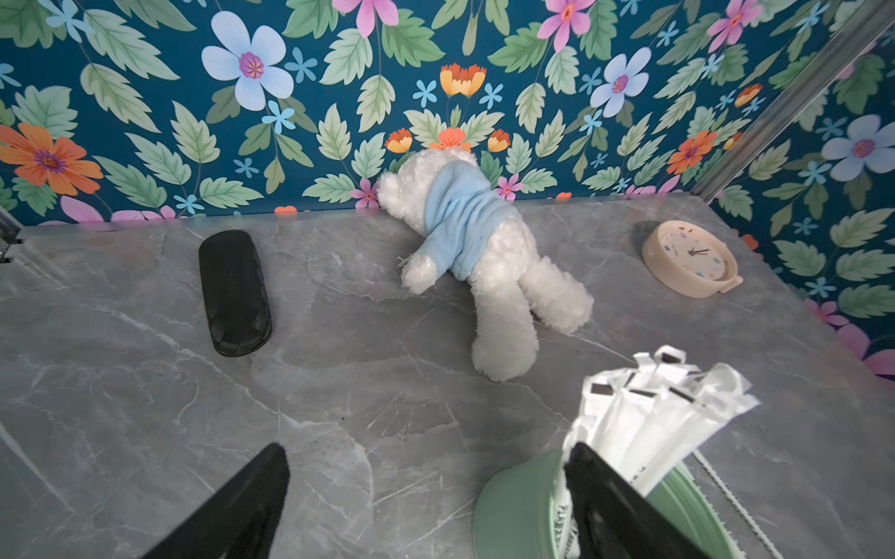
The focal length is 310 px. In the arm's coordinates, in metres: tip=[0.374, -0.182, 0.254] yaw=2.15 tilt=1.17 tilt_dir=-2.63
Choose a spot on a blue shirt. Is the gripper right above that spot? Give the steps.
Blue shirt: pixel (467, 210)
Spot straight below the gripper: (392, 524)
Gap right in the image ≈ 0.061 m
Gap up in the image ≈ 0.273 m
Image right, in the arm's axes = (cos(yaw), sin(yaw)) = (cos(2.15), sin(2.15)) = (-0.547, 0.837)
Image up, in the arm's axes = (-sin(yaw), cos(yaw)) = (-0.837, -0.547)
Move = gap right × image right + gap up × image up = 0.061 × (-0.547, 0.837) + 0.273 × (-0.837, -0.547) = (-0.262, -0.098) m
Target = tip + move = (0.374, -0.182) + (-0.262, -0.098) = (0.112, -0.280) m
Distance to move = √((-0.262)² + (-0.098)²) = 0.280 m
Lined up (within 0.02 m)? 0.280 ≥ 0.02, so no
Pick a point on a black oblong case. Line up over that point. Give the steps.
Black oblong case: pixel (237, 311)
Spot straight below the gripper: (392, 524)
Gap right in the image ≈ -0.181 m
Gap up in the image ≈ 0.172 m
Image right, in the arm's axes = (cos(yaw), sin(yaw)) = (cos(2.15), sin(2.15)) = (-0.547, 0.837)
Image up, in the arm's axes = (-sin(yaw), cos(yaw)) = (-0.837, -0.547)
Move = gap right × image right + gap up × image up = -0.181 × (-0.547, 0.837) + 0.172 × (-0.837, -0.547) = (-0.045, -0.246) m
Target = tip + move = (0.374, -0.182) + (-0.045, -0.246) = (0.329, -0.428) m
Distance to move = √((-0.045)² + (-0.246)²) = 0.250 m
Lined up before the move (within 0.02 m)? 0.250 ≥ 0.02, so no
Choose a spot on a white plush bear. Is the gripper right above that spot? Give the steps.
White plush bear: pixel (517, 282)
Spot straight below the gripper: (392, 524)
Gap right in the image ≈ 0.126 m
Gap up in the image ≈ 0.211 m
Image right, in the arm's axes = (cos(yaw), sin(yaw)) = (cos(2.15), sin(2.15)) = (-0.547, 0.837)
Image up, in the arm's axes = (-sin(yaw), cos(yaw)) = (-0.837, -0.547)
Move = gap right × image right + gap up × image up = 0.126 × (-0.547, 0.837) + 0.211 × (-0.837, -0.547) = (-0.246, -0.010) m
Target = tip + move = (0.374, -0.182) + (-0.246, -0.010) = (0.128, -0.192) m
Distance to move = √((-0.246)² + (-0.010)²) = 0.246 m
Lined up (within 0.02 m)? 0.246 ≥ 0.02, so no
